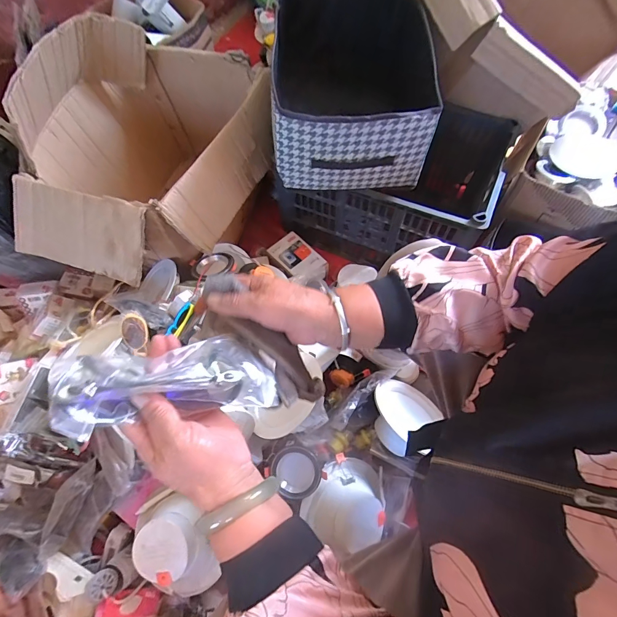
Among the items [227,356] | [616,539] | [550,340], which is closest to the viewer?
[616,539]

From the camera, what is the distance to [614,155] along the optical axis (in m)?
0.798

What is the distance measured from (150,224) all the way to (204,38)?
3.057ft

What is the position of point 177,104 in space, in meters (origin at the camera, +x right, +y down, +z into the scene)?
(-0.378, -0.590, 1.017)

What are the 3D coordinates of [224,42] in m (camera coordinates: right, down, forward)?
(-0.389, -1.224, 1.616)

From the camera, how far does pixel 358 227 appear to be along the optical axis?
2.900ft

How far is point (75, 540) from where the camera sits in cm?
65.4

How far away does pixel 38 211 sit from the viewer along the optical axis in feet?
2.282

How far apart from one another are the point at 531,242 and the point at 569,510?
0.245 metres

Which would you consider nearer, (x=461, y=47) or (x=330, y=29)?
(x=461, y=47)

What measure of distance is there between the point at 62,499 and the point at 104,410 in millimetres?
474

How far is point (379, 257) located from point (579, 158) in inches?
19.66

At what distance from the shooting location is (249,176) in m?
0.813

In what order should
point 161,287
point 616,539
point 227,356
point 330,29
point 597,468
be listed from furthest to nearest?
point 330,29, point 161,287, point 227,356, point 597,468, point 616,539

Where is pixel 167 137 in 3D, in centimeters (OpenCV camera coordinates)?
(-43.5, -52.6, 108.3)

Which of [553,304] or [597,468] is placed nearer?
[597,468]

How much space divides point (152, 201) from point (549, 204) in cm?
82.7

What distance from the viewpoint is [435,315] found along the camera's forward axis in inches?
13.34

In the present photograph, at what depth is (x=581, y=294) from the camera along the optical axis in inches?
10.00

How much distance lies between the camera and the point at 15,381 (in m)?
0.746

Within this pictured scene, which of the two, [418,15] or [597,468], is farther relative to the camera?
[418,15]

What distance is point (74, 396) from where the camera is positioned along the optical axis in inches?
10.00

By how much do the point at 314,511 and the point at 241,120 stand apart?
0.802 metres
